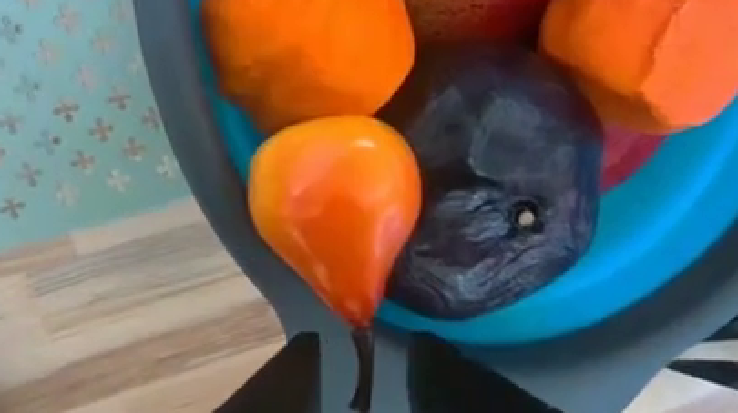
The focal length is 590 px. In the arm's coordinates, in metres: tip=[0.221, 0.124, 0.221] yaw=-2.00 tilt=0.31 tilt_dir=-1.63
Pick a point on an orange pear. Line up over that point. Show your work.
Orange pear: at (334, 210)
Going straight down, the gripper lands at: (339, 322)
Offset right in the image ≈ -0.008 m
Offset up in the image ≈ 0.028 m
Image right, in the arm's axes = (cos(yaw), sin(yaw)) = (cos(-2.00), sin(-2.00)) = (-0.416, -0.909)
Image up, in the arm's axes = (-sin(yaw), cos(yaw)) = (0.909, -0.416)
Move = offset right · image right + offset up · image up = -0.008 · (-0.416, -0.909) + 0.028 · (0.909, -0.416) = (0.029, -0.004) m
Goal = tip + move = (0.221, 0.124) + (0.029, -0.004) = (0.250, 0.120) m
Length of the move = √(0.029² + (-0.004)²) = 0.029 m
Lined up to begin with (within 0.02 m)? 0.029 ≥ 0.02, so no
